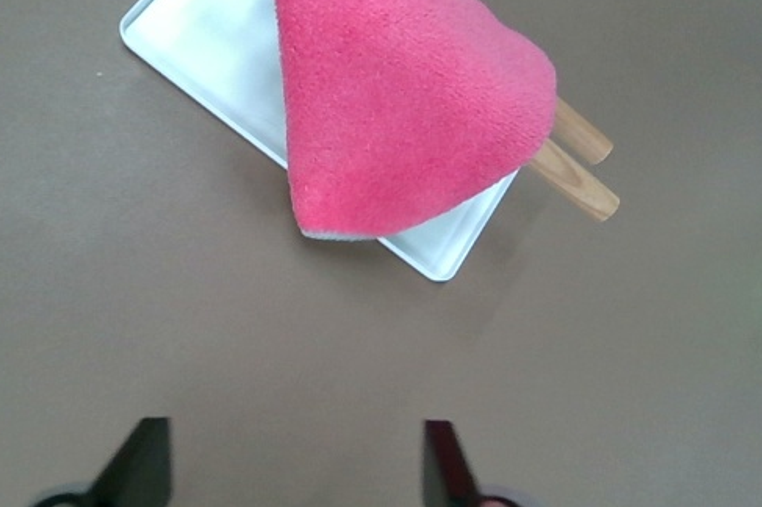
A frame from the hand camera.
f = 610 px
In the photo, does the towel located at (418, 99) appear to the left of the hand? No
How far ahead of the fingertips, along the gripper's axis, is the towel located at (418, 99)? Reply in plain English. Along the tool axis, the towel located at (418, 99) sits beyond the tool tip by 0.088 meters.
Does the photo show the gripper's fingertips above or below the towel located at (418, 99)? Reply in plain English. In the photo, the gripper's fingertips are below the towel located at (418, 99).
